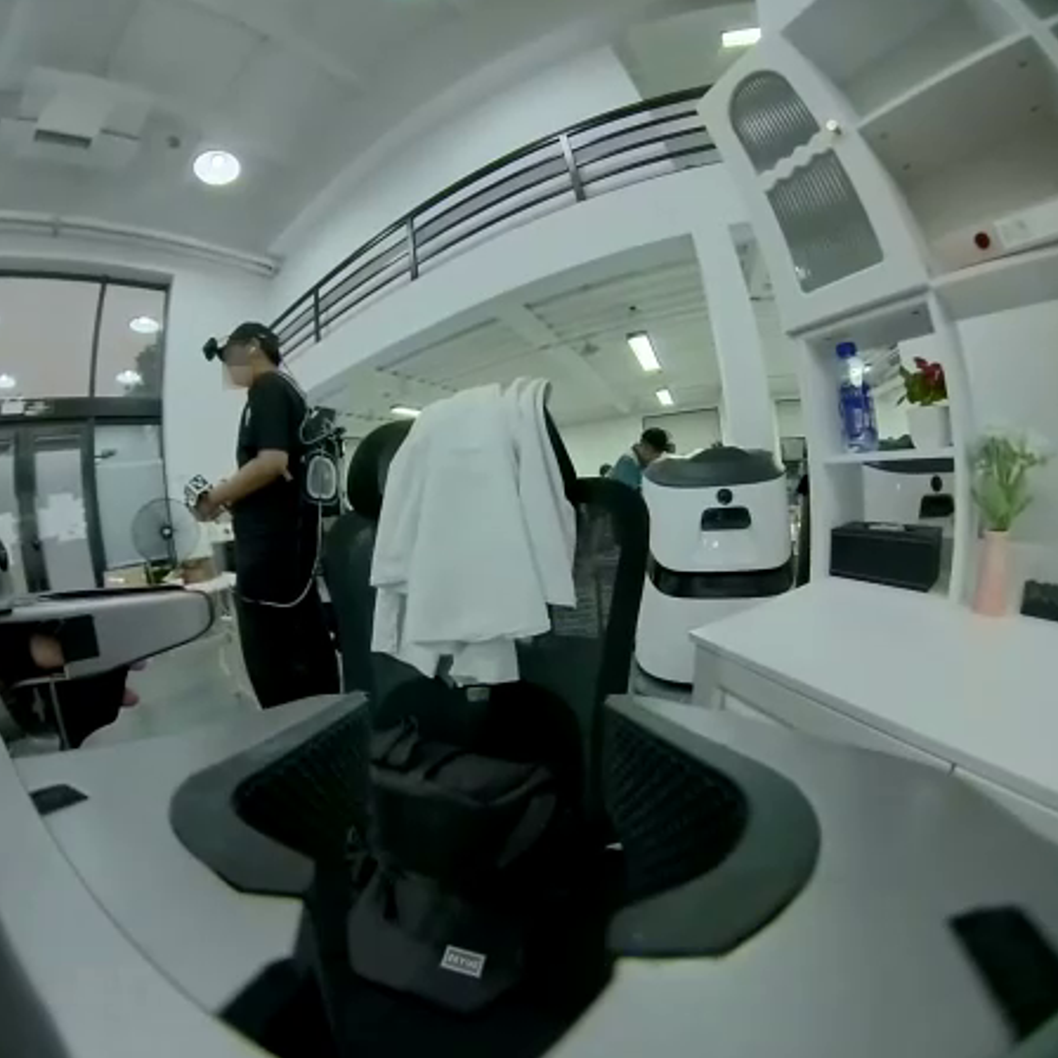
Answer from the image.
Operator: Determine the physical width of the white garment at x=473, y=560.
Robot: 10.5 in
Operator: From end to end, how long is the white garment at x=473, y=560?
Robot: 15.4 in
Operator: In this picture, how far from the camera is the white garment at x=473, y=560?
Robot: 16.4 in
